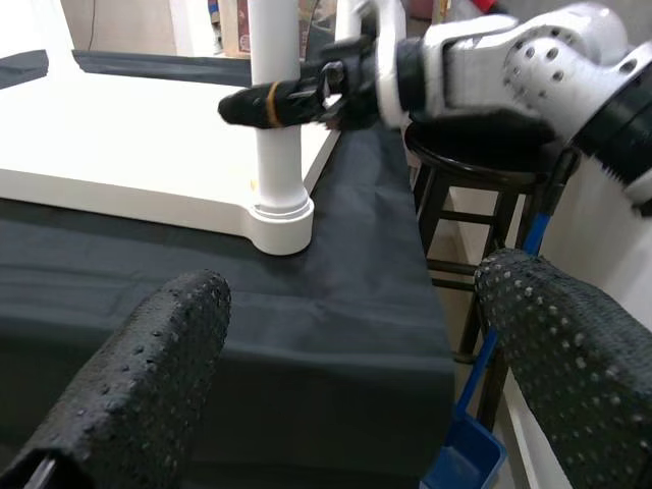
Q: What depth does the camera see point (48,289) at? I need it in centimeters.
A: 35.0 cm.
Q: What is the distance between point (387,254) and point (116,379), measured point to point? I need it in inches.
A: 14.7 in.
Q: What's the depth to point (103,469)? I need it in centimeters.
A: 5.6 cm.
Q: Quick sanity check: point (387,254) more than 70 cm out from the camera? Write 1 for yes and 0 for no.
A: 0
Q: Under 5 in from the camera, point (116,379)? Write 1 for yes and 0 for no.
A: 1
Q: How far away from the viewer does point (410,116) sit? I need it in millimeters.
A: 322 mm.
